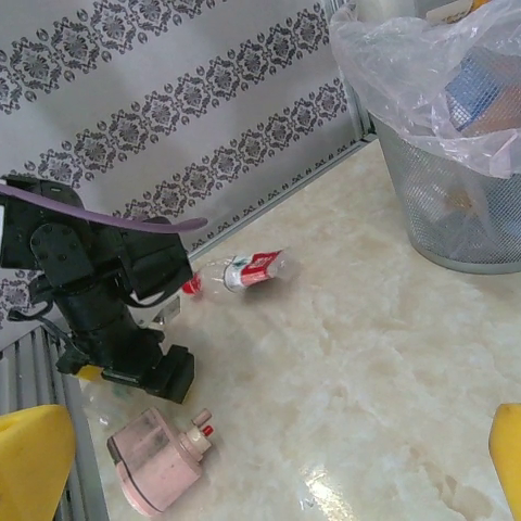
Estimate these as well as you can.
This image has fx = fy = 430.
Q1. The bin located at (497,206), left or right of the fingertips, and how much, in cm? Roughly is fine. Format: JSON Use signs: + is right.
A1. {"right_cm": 21}

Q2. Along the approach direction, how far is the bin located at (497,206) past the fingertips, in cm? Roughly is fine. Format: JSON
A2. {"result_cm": 33}

